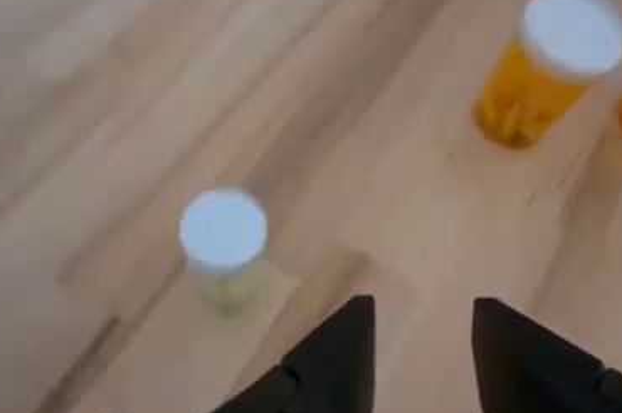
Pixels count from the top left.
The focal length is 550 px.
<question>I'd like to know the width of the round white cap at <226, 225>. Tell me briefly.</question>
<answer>It measures about 1.0 inches.</answer>
